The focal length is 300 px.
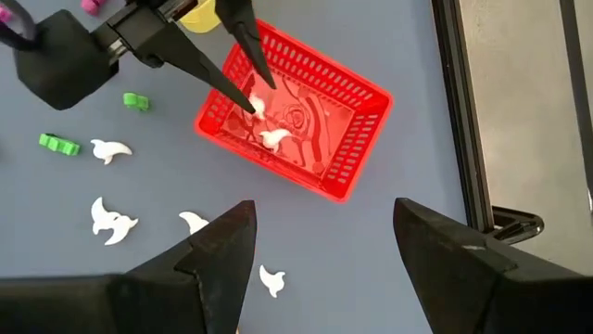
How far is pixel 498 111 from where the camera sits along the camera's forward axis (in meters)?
1.259

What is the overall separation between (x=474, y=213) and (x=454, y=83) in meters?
0.152

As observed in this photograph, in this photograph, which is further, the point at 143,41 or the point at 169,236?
the point at 169,236

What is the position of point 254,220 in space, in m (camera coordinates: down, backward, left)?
(0.018, -0.103, 0.014)

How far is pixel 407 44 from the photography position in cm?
34.4

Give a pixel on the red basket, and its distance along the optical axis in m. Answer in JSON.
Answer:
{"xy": [296, 117], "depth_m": 0.323}

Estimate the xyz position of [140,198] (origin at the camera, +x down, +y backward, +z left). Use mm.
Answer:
(31, -305, 157)

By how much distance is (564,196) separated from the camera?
1326 mm

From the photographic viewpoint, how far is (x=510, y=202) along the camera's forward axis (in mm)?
1284

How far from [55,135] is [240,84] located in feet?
0.609

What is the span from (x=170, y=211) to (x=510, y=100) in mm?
1450

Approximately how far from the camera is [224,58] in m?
0.313

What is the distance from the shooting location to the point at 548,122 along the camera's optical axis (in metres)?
1.297

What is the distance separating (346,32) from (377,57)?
0.044 m

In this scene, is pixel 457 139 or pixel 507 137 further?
pixel 507 137

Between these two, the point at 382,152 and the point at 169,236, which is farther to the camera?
the point at 382,152

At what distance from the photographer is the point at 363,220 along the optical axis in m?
0.341

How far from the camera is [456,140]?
35.4cm
